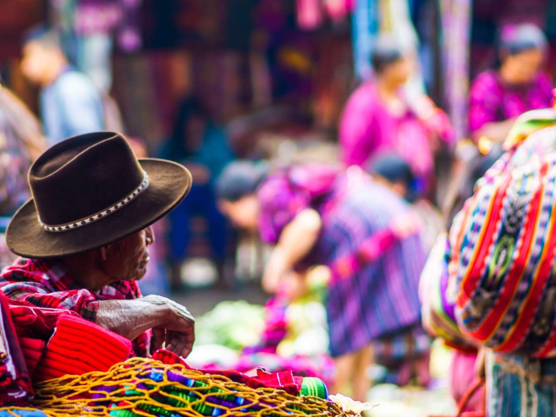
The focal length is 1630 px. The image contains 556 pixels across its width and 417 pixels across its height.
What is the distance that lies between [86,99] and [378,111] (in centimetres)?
220

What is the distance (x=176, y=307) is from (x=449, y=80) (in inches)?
471

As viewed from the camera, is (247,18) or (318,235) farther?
(247,18)

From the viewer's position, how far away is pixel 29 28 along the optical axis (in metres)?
18.0

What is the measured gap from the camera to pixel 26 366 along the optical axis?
10.5 ft

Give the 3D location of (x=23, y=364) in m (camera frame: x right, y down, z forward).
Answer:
(-0.49, 0.30, 3.12)

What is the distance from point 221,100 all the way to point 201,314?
18.4 ft

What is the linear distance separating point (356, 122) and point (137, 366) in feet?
30.4

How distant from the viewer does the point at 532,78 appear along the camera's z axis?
38.2ft

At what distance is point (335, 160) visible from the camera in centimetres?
1694

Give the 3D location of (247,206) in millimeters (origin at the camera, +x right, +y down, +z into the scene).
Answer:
(-193, -12, 10320)

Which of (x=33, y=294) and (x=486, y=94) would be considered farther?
(x=486, y=94)

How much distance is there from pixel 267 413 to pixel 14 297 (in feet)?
2.32

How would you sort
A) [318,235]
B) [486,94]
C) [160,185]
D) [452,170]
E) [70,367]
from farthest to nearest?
[452,170] → [486,94] → [318,235] → [160,185] → [70,367]

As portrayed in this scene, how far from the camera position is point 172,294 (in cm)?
1725

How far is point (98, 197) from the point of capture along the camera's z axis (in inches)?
145

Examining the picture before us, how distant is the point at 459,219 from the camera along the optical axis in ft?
15.4

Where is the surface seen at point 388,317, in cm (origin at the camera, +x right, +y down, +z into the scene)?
(63, 62, 925)

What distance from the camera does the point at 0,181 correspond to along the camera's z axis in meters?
8.76

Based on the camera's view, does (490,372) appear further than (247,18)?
No

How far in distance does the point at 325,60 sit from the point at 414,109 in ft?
23.4

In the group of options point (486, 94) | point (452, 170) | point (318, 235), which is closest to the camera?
point (318, 235)

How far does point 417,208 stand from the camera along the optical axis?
40.5 feet
